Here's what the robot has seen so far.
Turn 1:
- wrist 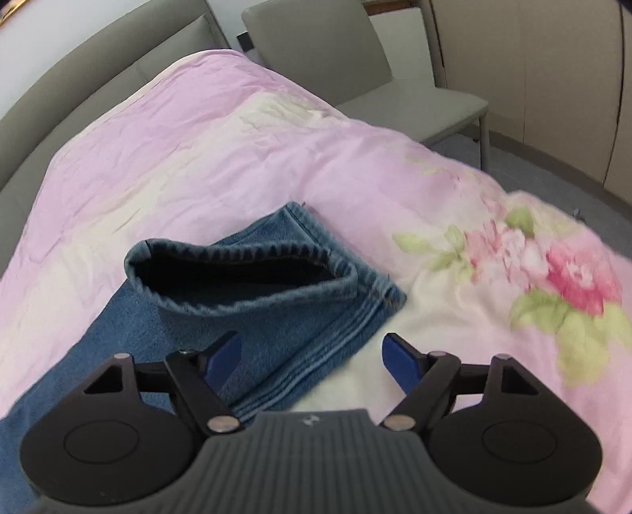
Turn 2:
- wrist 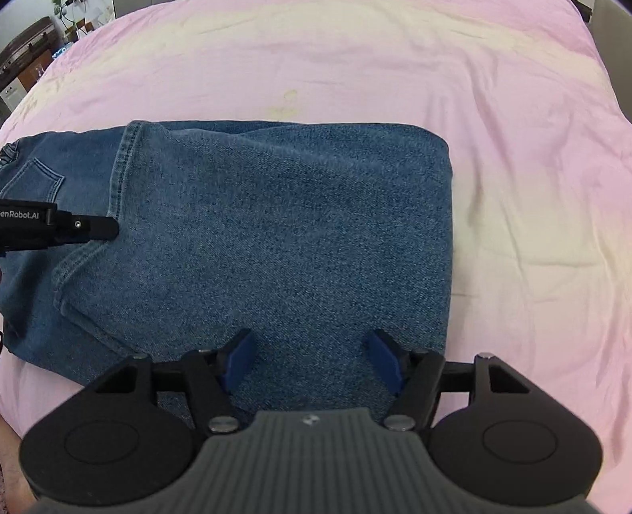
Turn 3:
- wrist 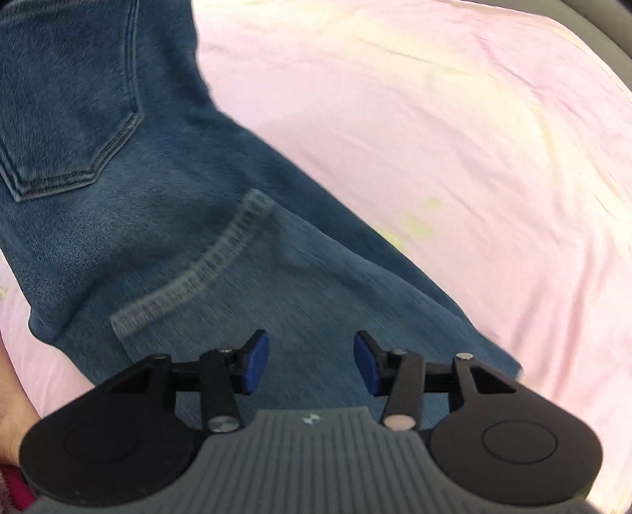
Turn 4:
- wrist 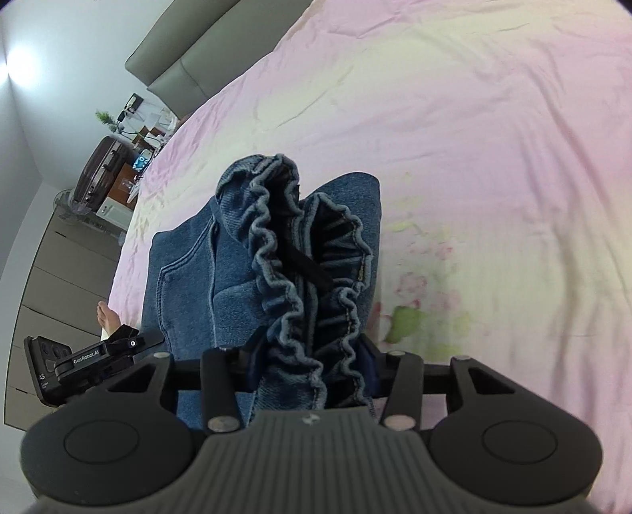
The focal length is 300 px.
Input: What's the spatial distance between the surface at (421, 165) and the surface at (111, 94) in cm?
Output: 190.2 centimetres
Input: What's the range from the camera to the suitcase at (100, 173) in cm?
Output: 153.0 centimetres
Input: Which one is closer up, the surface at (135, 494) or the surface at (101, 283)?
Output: The surface at (135, 494)
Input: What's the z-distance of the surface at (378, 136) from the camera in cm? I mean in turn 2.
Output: 17.5 centimetres
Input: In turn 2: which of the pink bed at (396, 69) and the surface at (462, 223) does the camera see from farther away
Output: The pink bed at (396, 69)
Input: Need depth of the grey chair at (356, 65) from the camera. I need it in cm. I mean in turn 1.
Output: 87.5 centimetres
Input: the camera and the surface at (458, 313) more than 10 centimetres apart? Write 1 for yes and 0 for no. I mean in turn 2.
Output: 1
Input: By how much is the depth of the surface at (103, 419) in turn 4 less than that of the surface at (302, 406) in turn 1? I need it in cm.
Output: 13.5 centimetres
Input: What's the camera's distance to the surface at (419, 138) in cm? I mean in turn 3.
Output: 35.1 centimetres
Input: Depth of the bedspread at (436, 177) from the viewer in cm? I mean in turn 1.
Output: 27.2 centimetres
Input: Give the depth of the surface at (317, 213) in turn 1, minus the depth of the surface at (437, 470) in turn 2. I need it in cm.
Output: 25.3 centimetres
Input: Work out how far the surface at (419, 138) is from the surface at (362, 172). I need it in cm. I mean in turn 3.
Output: 10.7 centimetres
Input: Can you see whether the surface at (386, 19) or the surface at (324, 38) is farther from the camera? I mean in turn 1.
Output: The surface at (386, 19)
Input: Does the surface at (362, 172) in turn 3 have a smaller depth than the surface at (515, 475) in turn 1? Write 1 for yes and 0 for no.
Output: 0
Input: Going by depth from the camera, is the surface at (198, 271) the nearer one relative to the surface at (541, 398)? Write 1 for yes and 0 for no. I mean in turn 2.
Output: 0
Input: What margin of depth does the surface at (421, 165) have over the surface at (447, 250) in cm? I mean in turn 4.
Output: 5.4 centimetres
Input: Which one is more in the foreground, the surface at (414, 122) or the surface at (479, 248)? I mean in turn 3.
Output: The surface at (479, 248)
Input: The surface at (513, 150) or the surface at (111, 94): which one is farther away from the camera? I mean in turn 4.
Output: The surface at (111, 94)
